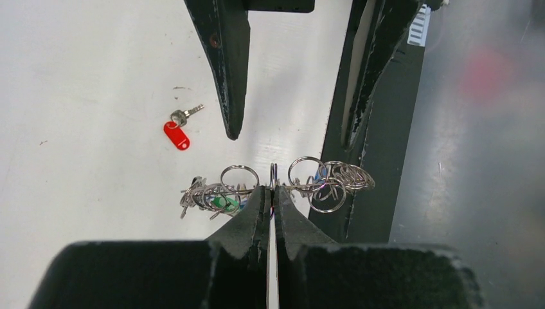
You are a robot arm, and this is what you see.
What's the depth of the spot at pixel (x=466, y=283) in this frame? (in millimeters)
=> Depth: 31 mm.
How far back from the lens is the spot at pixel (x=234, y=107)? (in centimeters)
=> Maybe 14.4 cm.
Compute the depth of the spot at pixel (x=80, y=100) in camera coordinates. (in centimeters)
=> Around 41.3 cm.
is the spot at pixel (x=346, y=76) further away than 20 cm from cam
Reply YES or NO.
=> YES
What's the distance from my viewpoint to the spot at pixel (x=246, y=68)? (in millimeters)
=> 162 mm or so.
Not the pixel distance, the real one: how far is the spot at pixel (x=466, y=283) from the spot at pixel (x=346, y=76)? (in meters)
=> I'd say 0.430 m.
